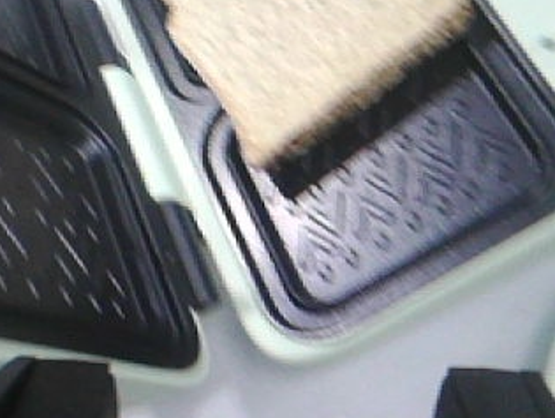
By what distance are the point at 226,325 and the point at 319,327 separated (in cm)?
9.1

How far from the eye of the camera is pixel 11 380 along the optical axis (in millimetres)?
104

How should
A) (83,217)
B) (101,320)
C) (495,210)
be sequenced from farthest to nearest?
1. (495,210)
2. (83,217)
3. (101,320)

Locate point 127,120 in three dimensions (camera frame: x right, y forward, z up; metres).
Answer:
(-0.063, 0.367, 0.037)

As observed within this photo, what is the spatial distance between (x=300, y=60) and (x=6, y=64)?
0.119 m

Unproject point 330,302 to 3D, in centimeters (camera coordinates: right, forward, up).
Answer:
(2.0, 33.5, -3.6)

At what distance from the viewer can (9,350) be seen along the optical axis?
23.2cm

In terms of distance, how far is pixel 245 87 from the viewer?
370 mm

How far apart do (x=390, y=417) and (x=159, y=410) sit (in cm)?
11.3

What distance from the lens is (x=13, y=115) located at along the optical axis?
0.300m

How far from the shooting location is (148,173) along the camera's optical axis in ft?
1.164

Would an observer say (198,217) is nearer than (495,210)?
No

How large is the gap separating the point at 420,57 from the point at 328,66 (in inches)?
1.48

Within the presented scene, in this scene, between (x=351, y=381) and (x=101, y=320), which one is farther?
(x=351, y=381)

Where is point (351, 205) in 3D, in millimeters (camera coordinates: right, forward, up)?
(30, 348, 1)

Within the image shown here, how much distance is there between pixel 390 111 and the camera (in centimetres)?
35.6

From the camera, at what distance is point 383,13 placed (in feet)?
1.162

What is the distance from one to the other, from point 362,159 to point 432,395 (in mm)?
104

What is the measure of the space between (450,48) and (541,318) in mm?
117

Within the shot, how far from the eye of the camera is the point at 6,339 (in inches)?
9.20

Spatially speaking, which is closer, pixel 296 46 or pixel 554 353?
pixel 554 353

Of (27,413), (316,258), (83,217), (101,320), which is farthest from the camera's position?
(316,258)

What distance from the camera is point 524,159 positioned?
0.326 meters
